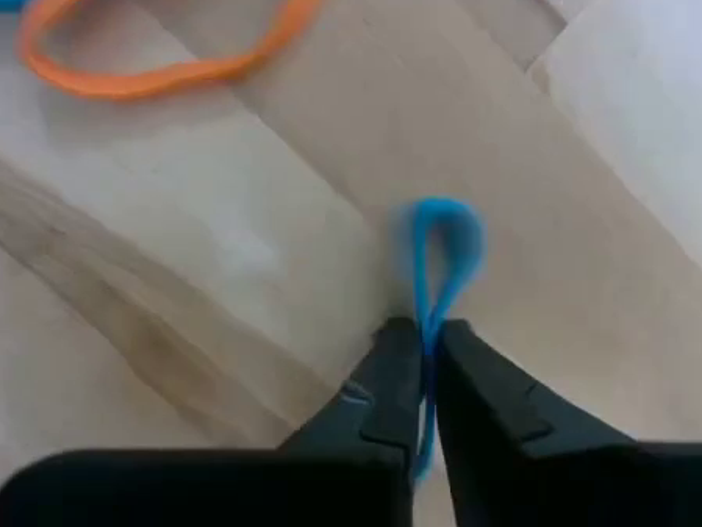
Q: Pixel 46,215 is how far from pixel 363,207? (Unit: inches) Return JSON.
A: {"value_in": 2.5}
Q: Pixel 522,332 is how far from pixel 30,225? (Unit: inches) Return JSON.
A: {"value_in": 4.1}
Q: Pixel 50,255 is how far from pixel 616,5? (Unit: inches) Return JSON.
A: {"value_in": 4.9}
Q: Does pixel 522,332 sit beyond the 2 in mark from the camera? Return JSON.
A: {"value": true}
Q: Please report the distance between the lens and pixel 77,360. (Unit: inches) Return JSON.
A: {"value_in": 4.3}
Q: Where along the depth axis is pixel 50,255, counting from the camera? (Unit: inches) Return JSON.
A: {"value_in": 4.1}
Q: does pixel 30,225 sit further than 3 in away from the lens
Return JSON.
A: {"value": true}
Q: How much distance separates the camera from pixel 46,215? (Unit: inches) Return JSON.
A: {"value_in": 4.1}
